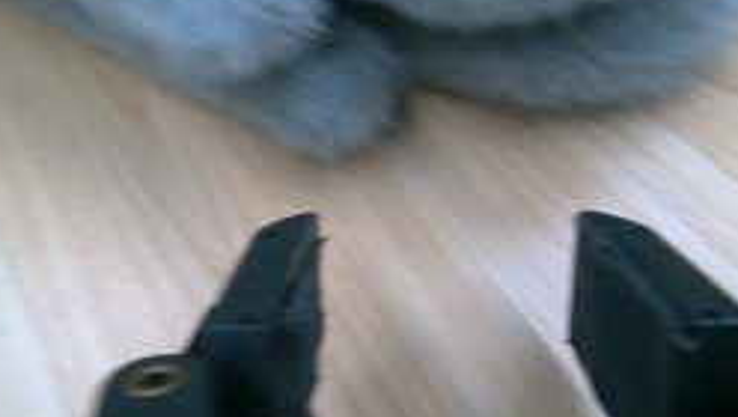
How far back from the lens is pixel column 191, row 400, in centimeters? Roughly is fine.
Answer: roughly 6cm
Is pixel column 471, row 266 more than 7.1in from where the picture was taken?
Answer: no
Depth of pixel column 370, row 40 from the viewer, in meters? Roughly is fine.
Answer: roughly 0.14m
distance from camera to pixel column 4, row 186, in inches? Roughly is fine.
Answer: roughly 6in
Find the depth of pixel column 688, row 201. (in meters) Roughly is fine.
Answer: roughly 0.13m
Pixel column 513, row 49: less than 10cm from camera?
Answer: no
